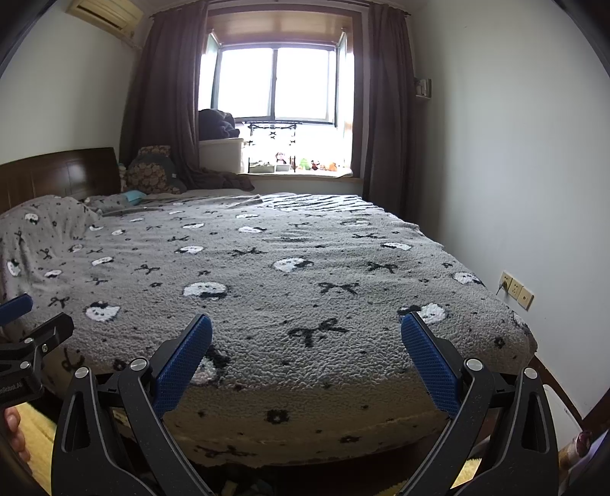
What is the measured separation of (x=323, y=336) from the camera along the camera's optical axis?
329 millimetres

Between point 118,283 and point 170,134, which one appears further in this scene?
point 170,134

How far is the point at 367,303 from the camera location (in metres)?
0.412

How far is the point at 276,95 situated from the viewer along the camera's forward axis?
2.195 metres

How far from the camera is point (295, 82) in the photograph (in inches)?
85.05

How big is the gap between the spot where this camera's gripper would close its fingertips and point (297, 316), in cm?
25.3

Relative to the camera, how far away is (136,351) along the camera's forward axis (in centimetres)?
26.6

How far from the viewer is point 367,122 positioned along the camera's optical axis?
5.516ft

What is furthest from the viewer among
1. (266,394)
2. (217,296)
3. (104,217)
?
(104,217)

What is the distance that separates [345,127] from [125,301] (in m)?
2.212

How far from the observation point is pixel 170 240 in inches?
27.71

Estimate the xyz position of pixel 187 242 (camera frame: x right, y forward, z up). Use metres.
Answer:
(-0.375, 0.693, 0.029)

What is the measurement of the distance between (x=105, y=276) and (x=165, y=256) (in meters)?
0.195

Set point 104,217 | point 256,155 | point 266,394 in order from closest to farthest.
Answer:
point 266,394
point 104,217
point 256,155

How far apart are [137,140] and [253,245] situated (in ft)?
6.071

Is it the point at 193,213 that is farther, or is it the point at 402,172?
the point at 402,172

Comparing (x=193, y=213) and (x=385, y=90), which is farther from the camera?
(x=385, y=90)

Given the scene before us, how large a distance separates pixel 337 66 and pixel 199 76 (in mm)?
1547

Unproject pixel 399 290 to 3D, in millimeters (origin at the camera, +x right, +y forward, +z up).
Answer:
(196, 454, -81)

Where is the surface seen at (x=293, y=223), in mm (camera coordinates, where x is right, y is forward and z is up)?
(-41, 869, 102)

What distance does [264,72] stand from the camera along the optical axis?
207.2cm

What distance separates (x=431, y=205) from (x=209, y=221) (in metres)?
1.626

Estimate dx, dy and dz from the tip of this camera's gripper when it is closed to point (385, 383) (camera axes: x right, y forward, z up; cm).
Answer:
(10.2, 12.5, -13.3)

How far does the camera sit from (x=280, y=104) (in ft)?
7.353

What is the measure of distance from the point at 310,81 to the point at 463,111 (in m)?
1.750

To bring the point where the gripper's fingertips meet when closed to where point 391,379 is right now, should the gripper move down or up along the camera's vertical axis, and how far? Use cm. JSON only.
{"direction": "down", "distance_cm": 12.9}

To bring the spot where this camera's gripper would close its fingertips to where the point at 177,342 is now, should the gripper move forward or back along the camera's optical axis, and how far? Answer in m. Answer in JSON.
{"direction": "back", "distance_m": 0.046}
